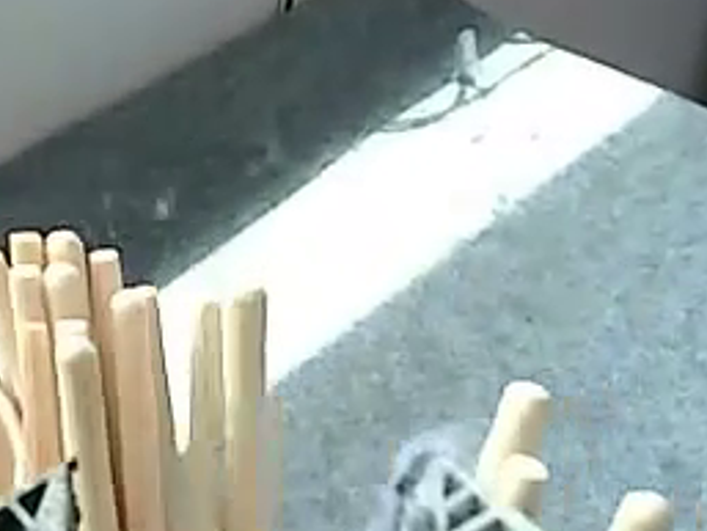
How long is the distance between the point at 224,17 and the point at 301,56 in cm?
4.3

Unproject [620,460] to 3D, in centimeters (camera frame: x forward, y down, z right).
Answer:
(43.4, 6.5, 8.8)

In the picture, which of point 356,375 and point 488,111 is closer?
point 356,375

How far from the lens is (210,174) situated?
53.4 cm

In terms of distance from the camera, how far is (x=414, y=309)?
481 millimetres

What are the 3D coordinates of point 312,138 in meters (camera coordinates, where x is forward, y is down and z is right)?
(0.558, -0.056, -0.018)

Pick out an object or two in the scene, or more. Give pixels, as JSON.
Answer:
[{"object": "chopsticks", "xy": [152, 447]}]

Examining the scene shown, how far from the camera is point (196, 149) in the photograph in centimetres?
54.6

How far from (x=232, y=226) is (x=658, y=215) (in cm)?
17.4

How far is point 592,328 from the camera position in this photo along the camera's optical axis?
1.581 feet

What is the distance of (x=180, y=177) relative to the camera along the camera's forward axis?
1.740 feet

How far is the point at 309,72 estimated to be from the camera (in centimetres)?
59.7

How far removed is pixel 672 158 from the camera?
1.861ft

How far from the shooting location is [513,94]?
1.951 feet

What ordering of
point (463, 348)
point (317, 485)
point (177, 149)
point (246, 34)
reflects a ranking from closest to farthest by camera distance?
point (317, 485) → point (463, 348) → point (177, 149) → point (246, 34)

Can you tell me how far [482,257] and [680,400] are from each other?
3.72 inches

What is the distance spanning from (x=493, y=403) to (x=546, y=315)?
0.052 metres

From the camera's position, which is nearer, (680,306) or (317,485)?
(317,485)
